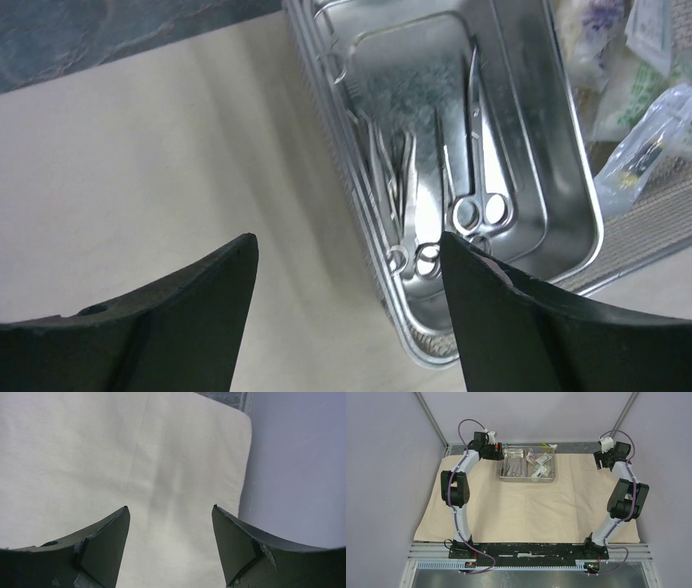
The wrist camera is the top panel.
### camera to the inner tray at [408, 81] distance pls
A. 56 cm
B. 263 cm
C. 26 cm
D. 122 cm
C. 26 cm

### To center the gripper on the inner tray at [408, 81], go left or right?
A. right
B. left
A. right

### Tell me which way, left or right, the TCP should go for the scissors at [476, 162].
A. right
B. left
A. right

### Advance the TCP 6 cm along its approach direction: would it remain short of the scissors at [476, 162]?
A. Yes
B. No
A. Yes

